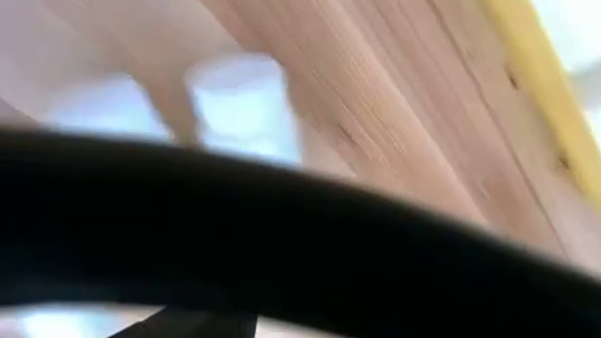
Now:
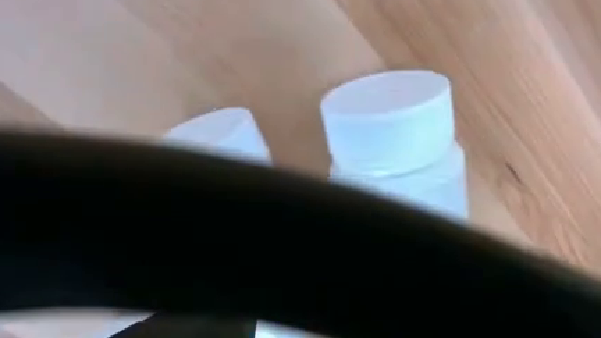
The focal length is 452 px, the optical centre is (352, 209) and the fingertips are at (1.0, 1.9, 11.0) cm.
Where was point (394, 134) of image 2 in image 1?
[251, 105]
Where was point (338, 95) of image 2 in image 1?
[204, 69]
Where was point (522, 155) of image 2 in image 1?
[349, 118]
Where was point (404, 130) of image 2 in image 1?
[257, 102]
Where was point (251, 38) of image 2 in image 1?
[135, 23]
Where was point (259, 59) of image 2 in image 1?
[142, 38]
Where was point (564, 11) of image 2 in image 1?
[370, 18]
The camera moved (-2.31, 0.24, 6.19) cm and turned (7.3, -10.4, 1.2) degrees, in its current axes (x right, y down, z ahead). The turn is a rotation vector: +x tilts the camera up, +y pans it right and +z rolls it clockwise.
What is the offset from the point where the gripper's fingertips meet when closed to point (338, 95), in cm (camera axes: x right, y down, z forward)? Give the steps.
Match in image 1: (204, 69)
Lens distortion: small
Without the rotation = (204, 69) rotated by (-7.3, 10.4, -1.2) degrees = (292, 137)
Shift in x = 292 − 338 = -46 px
Pixels from centre = 292 − 352 = -60 px
Depth = (focal length × move right − pixels from centre × move ahead) / shift = (452 × (-2.31) − (-60) × 6.19) / (-46) = (-1044.12 − (-371.4)) / (-46) = -672.72 / (-46) = 14.6 cm
Right of the camera = (x − centre x) × depth / focal length = (338 − 352) × 14.6 / 452 = -0.5 cm
Down from the camera = (y − centre y) × depth / focal length = (95 − 209) × 14.6 / 452 = -3.7 cm
From the fingertips = (right, down, depth) − fingertips = (-0.5, -3.7, 14.6) − (1.0, 1.9, 11.0) = (-1.5, -5.6, 3.6) cm
Between the fingers? no
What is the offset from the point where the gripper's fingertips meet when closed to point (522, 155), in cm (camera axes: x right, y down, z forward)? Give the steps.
Match in image 1: (349, 118)
Lens distortion: small
Without the rotation = (349, 118) rotated by (-7.3, 10.4, -1.2) degrees = (430, 175)
Shift in x = 430 − 522 = -92 px
Pixels from centre = 430 − 352 = 78 px
Depth = (focal length × move right − pixels from centre × move ahead) / shift = (452 × (-2.31) − 78 × 6.19) / (-92) = (-1044.12 − 482.82) / (-92) = -1526.94 / (-92) = 16.6 cm
Right of the camera = (x − centre x) × depth / focal length = (522 − 352) × 16.6 / 452 = 6.2 cm
Down from the camera = (y − centre y) × depth / focal length = (155 − 209) × 16.6 / 452 = -2.0 cm
From the fingertips = (right, down, depth) − fingertips = (6.2, -2.0, 16.6) − (1.0, 1.9, 11.0) = (5.2, -3.9, 5.6) cm
Between the fingers? no
